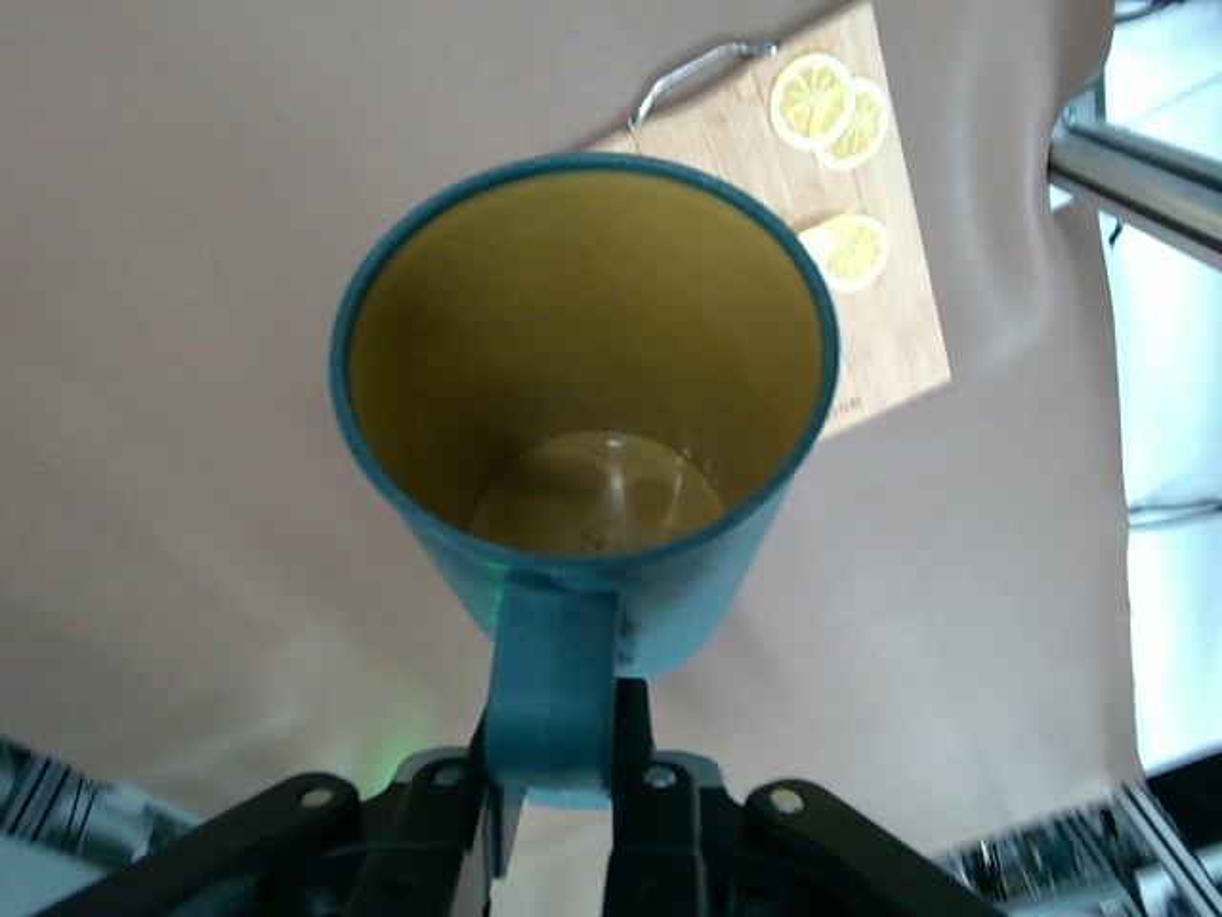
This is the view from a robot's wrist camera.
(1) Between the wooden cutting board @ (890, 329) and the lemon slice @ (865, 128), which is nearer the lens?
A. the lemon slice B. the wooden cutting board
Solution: A.
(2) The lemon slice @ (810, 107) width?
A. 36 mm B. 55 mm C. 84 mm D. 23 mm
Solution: B.
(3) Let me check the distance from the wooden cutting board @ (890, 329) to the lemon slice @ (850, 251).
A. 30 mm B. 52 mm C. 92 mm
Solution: C.
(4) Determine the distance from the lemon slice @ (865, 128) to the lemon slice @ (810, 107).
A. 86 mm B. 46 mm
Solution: B.
